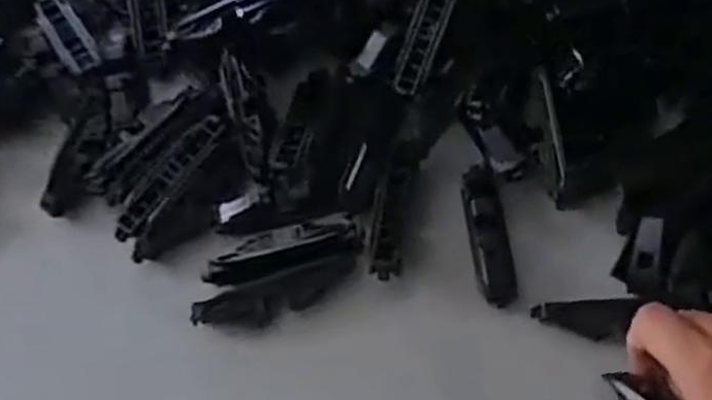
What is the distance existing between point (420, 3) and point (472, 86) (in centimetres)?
5.6

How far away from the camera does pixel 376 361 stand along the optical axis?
0.38m

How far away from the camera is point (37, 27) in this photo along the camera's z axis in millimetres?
495

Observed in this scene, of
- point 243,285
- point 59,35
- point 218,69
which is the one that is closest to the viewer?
point 243,285

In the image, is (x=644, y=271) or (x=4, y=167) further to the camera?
(x=4, y=167)

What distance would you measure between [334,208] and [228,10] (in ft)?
0.43

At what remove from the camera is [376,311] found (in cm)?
39.2

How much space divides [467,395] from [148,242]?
18.2 cm

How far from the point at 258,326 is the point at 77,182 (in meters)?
0.13

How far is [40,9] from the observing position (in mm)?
502

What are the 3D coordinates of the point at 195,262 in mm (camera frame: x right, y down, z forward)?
(-80, 33, 418)

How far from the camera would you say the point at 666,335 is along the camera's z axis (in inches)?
12.16

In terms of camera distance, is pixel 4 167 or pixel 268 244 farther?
pixel 4 167

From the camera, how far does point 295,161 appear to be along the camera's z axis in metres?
0.42

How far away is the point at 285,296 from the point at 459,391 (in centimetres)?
10.0

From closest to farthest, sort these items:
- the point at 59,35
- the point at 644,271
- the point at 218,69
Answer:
the point at 644,271, the point at 218,69, the point at 59,35

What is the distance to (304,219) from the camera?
0.42 metres

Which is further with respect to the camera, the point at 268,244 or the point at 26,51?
the point at 26,51

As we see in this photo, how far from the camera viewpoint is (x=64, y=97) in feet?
1.54

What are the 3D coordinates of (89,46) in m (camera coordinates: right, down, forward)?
(-0.150, -0.087, 0.484)

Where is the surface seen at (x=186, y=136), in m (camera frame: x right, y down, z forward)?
(-0.088, -0.033, 0.440)

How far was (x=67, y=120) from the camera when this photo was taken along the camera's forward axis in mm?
466

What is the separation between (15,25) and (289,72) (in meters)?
0.17
